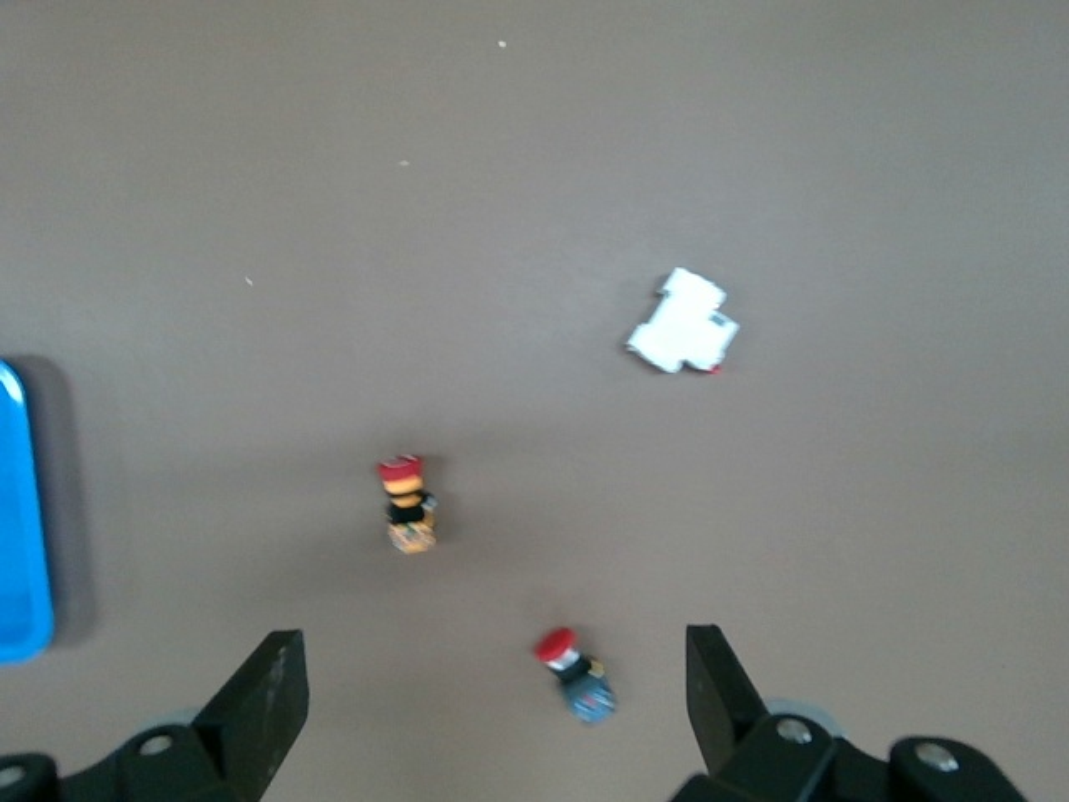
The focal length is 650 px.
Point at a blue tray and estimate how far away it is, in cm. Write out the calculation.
Pixel: (27, 625)
Edges: (26, 411), (26, 659)
Size in the image = 659 - 411 = 248 px
Real size ≈ 21.2 cm
Depth = focal length × real size / size in the image = 650 × 21.2 / 248 = 55.6 cm
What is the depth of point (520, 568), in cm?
57.4
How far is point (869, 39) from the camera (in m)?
0.535
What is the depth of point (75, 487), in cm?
56.7
